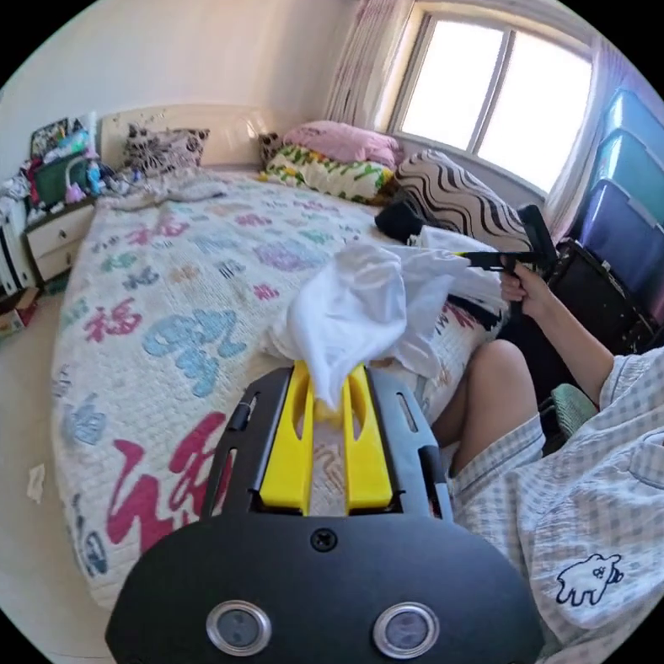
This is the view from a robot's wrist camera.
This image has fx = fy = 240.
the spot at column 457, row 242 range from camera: 21.9 in
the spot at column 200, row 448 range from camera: 7.7 in
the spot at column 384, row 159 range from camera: 50.6 in
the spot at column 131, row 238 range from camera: 20.1 in
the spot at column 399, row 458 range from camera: 2.7 in
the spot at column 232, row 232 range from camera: 23.2 in
